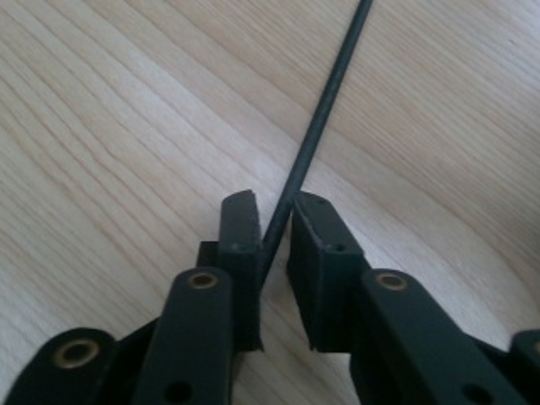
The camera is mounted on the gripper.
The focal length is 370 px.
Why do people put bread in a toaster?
To make it warm, brown and crisp.

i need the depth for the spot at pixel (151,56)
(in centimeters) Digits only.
13.0

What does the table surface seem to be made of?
Light-coloured wood

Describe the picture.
A black gripper's two jaws are on either side of a thin, dark rod on a surface with pale wood grain.

